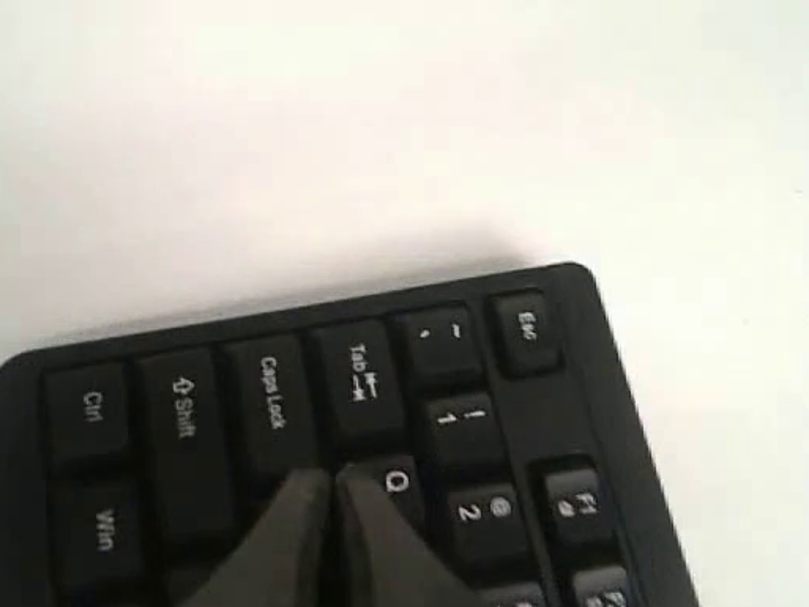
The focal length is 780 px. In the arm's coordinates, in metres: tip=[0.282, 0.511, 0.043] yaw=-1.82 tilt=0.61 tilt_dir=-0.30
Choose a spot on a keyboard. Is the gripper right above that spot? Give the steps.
Keyboard: at (183, 409)
Going straight down, the gripper lands at: (313, 560)
Offset right in the picture ≈ -0.029 m
Offset up in the picture ≈ 0.031 m
Picture right, in the arm's axes = (cos(yaw), sin(yaw)) = (cos(-1.82), sin(-1.82)) = (-0.247, -0.969)
Picture up, in the arm's axes = (-sin(yaw), cos(yaw)) = (0.969, -0.247)
Move = offset right × picture right + offset up × picture up = -0.029 × (-0.247, -0.969) + 0.031 × (0.969, -0.247) = (0.037, 0.020) m
Target = tip + move = (0.282, 0.511) + (0.037, 0.020) = (0.319, 0.531) m
Length of the move = √(0.037² + 0.020²) = 0.042 m
Lined up (within 0.02 m)? 0.042 ≥ 0.02, so no
